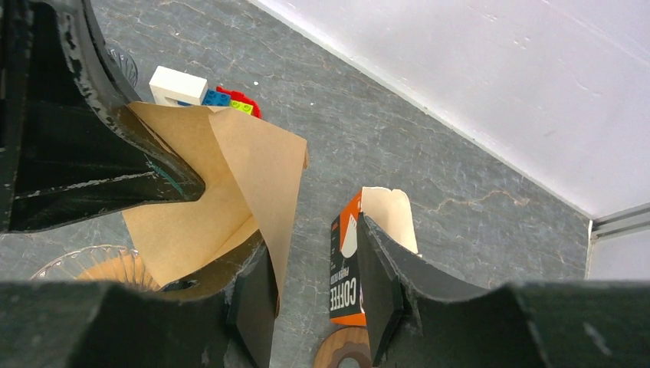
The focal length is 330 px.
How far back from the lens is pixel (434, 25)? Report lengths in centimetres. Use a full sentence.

From where the picture was taken, pixel (434, 25) is about 51.2 cm away.

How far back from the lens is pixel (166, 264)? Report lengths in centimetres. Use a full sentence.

From where the picture was taken, pixel (166, 264) is about 17.6 cm away.

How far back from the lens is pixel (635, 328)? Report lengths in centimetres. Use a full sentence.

From where the picture was taken, pixel (635, 328) is about 3.2 cm away.

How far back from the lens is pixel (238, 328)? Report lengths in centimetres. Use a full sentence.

From where the picture was taken, pixel (238, 328) is about 6.8 cm away.

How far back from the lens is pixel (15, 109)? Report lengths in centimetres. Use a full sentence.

From where the picture was taken, pixel (15, 109) is about 8.4 cm away.

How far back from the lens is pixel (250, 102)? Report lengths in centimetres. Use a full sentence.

From where the picture was taken, pixel (250, 102) is about 49.7 cm away.

